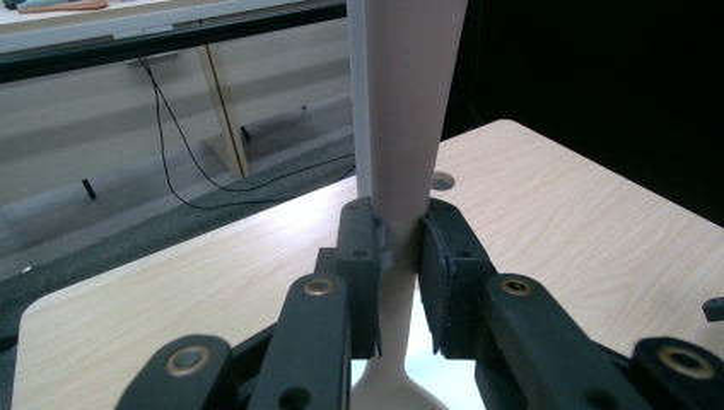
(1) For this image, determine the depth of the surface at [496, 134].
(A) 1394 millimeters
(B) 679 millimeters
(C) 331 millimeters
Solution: B
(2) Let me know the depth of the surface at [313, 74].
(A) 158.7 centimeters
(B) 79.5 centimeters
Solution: A
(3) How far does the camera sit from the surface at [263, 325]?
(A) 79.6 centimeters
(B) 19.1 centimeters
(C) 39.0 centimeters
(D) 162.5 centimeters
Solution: C
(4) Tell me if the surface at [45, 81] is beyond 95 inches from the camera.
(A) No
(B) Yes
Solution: A
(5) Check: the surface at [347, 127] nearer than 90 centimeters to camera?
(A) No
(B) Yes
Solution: A
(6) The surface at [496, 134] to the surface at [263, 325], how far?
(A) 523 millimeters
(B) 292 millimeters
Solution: A
